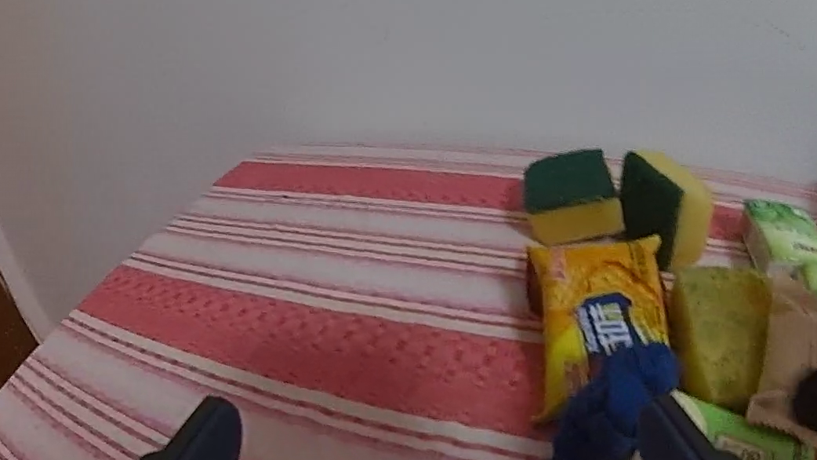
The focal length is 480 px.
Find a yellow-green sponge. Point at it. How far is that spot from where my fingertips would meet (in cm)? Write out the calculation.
Where the fingertips would meet: at (438, 394), depth: about 13.1 cm
Yellow-green sponge: at (571, 197), depth: about 26.7 cm
Forward = object depth - fingertip depth = 26.7 - 13.1 = 13.6 cm
Right of the fingertips: about 7.6 cm
Down from the fingertips: about -7.5 cm
Distance = sqrt(forward^2 + right^2 + down^2) = sqrt(13.6^2 + 7.6^2 + (-7.5)^2) = 17.3 cm
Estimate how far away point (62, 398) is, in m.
0.197
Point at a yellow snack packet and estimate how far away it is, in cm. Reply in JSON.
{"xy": [601, 292], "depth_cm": 19.4}
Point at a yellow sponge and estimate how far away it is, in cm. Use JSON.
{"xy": [719, 307], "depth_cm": 18.5}
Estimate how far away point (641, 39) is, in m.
0.323
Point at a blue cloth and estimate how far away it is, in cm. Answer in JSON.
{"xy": [597, 438], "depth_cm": 15.0}
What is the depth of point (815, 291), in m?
0.192
